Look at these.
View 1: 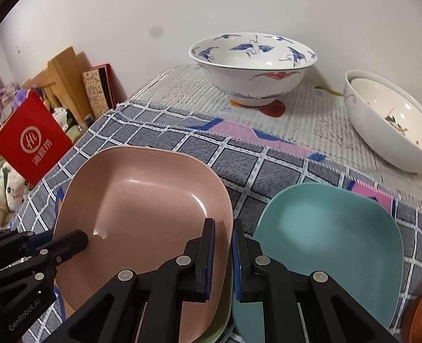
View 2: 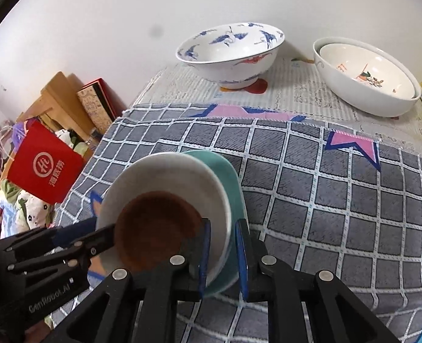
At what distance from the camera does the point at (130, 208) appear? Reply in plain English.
About 5.7 in.
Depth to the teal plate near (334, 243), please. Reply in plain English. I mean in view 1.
It's 5.1 in away.
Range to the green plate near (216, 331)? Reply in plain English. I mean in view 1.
Approximately 3.2 in.
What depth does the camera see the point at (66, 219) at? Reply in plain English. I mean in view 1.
4.8 in from the camera.
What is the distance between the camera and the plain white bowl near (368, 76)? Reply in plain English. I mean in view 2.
Maybe 8.8 in.
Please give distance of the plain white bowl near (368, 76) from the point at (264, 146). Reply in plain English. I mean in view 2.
About 10.9 in, straight-line.
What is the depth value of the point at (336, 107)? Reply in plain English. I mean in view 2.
Looks like 8.7 in.
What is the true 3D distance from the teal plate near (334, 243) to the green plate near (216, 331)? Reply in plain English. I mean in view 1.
~4.8 in
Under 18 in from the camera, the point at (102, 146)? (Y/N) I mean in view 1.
Y
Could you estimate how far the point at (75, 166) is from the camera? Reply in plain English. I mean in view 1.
Looks like 8.6 in.
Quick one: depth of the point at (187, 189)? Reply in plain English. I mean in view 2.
Close to 6.2 in.
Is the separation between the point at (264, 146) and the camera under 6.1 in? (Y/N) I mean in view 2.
N
